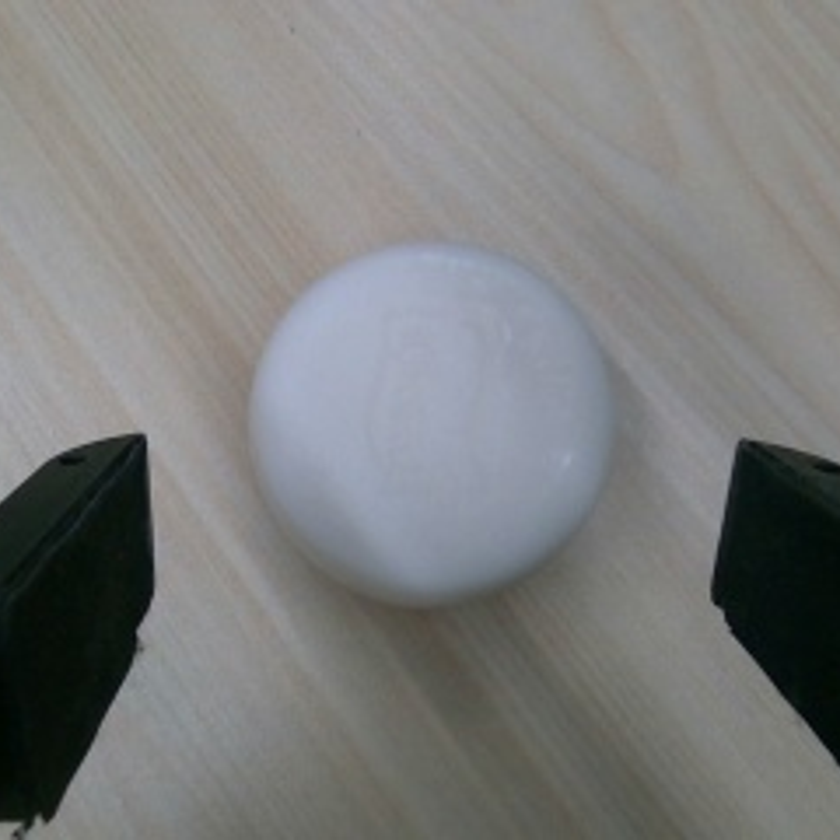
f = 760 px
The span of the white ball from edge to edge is 6.3 cm.
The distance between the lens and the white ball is 12.9 cm.
